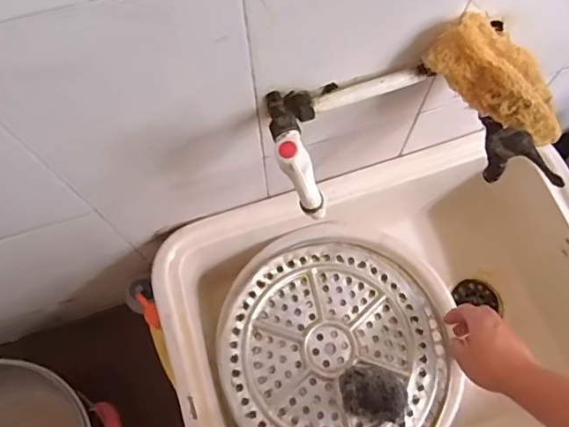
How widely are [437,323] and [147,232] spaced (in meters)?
0.423

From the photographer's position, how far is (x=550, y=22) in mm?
816

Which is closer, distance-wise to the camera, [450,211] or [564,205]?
[564,205]

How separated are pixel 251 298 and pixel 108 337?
1.265ft

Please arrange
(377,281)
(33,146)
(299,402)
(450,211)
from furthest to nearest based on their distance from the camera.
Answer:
(450,211)
(377,281)
(299,402)
(33,146)

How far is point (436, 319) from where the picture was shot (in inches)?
28.64

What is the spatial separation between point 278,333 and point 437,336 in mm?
223

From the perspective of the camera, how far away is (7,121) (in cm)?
39.6

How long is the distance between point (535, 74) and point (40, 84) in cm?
42.4

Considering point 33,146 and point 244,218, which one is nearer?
point 33,146

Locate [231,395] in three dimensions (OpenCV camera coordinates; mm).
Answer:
(-66, 228, 665)

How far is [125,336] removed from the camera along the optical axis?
3.205ft

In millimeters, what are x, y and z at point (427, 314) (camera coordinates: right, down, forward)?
(204, 143, 730)

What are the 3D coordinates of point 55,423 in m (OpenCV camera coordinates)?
(-0.393, 0.360, 0.922)

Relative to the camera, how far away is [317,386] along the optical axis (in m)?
0.675

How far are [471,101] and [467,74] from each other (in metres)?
0.031

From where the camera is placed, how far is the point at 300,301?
72.0 cm

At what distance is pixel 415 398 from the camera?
683 millimetres

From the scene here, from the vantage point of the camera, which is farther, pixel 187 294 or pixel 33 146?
pixel 187 294

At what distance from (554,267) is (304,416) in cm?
43.2

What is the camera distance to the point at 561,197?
71.2cm

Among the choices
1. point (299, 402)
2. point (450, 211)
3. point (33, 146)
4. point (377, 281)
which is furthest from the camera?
point (450, 211)

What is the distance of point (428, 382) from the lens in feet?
2.270
